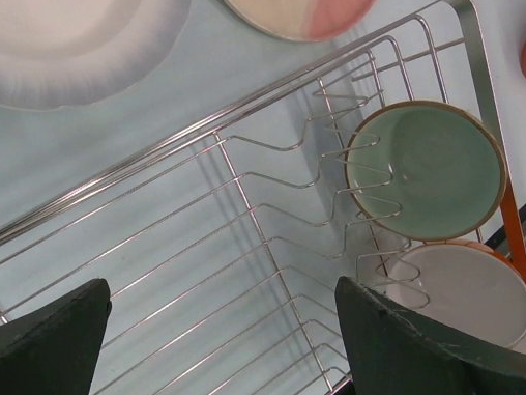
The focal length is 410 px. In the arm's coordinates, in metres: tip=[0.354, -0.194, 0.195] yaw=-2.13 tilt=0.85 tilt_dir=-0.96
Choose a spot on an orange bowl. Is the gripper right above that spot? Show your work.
Orange bowl: at (467, 294)
Spot straight below the gripper: (126, 237)
Offset right in the image ~ 0.299 m
Offset up in the image ~ -0.059 m
Image right, in the arm's axes = (cos(yaw), sin(yaw)) = (cos(-2.13), sin(-2.13)) = (-0.531, -0.848)
Image up, in the arm's axes = (-sin(yaw), cos(yaw)) = (0.848, -0.531)
Move = offset right * image right + offset up * image up = 0.299 * (-0.531, -0.848) + (-0.059) * (0.848, -0.531) = (-0.209, -0.222) m
Goal = tip + move = (0.354, -0.194) + (-0.209, -0.222) = (0.145, -0.416) m
Length of the move = sqrt((-0.209)**2 + (-0.222)**2) = 0.305 m
Lined up (within 0.02 m)? 0.305 >= 0.02, so no
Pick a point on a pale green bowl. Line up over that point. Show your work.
Pale green bowl: at (425, 169)
Spot straight below the gripper: (126, 237)
Offset right in the image ~ 0.230 m
Offset up in the image ~ 0.054 m
Image right, in the arm's axes = (cos(yaw), sin(yaw)) = (cos(-2.13), sin(-2.13)) = (-0.531, -0.848)
Image up, in the arm's axes = (-sin(yaw), cos(yaw)) = (0.848, -0.531)
Move = offset right * image right + offset up * image up = 0.230 * (-0.531, -0.848) + 0.054 * (0.848, -0.531) = (-0.076, -0.224) m
Goal = tip + move = (0.354, -0.194) + (-0.076, -0.224) = (0.278, -0.418) m
Length of the move = sqrt((-0.076)**2 + (-0.224)**2) = 0.237 m
Already lined up (within 0.02 m)? 0.237 >= 0.02, so no
